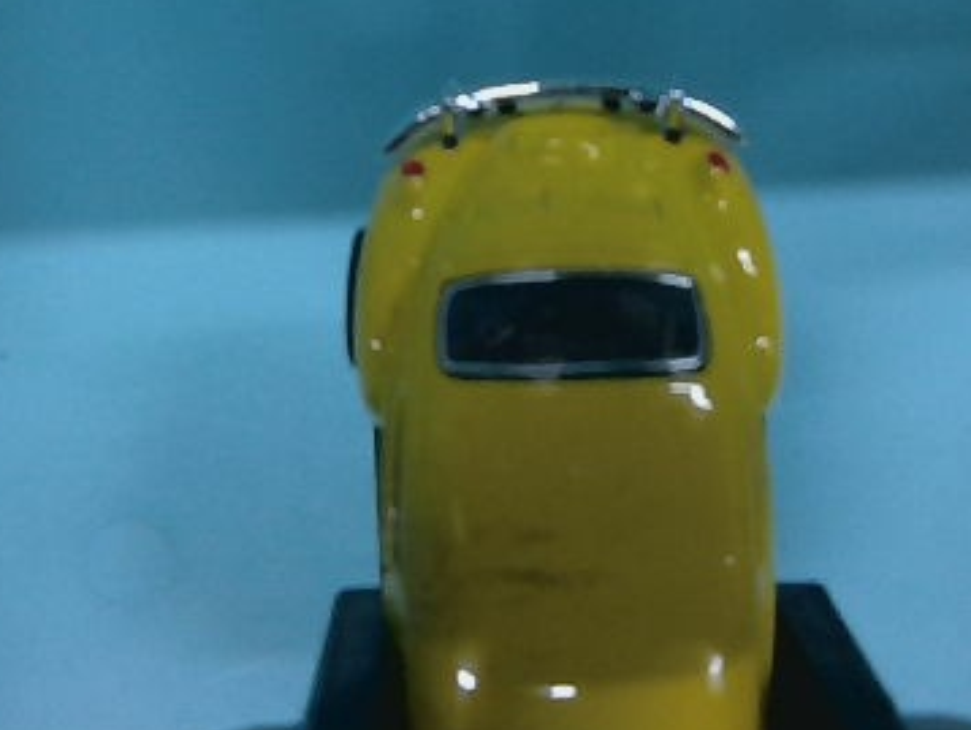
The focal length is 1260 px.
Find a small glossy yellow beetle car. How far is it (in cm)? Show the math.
Location: (568, 305)
Opposite edges: (382, 472), (767, 468)
Size in the image = √((767 − 382)² + (472 − 468)²) = 385 px
Actual size ≈ 4.1 cm
Distance from the camera = focal length × actual size / size in the image = 1260 × 4.1 / 385 = 13.4 cm
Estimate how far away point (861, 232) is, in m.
0.190
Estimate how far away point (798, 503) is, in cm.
19.6
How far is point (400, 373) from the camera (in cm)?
13.6
